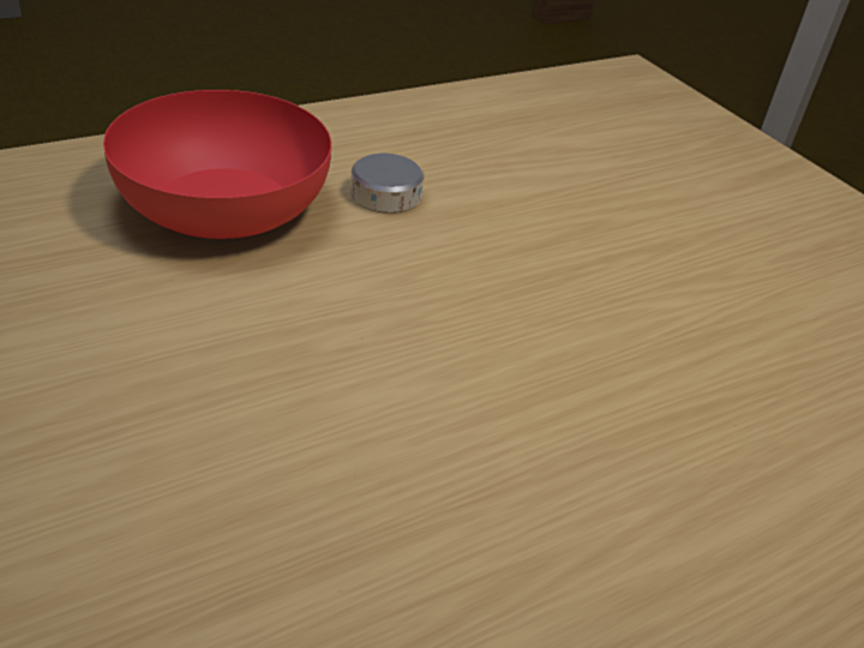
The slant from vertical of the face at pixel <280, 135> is 27°.
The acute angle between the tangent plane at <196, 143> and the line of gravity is 43°.
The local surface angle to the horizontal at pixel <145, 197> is 85°.
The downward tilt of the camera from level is 39°.
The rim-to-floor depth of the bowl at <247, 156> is 78 mm.
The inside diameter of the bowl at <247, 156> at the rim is 235 mm.
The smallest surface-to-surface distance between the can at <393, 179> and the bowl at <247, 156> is 34 mm.
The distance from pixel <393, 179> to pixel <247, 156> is 186 mm.
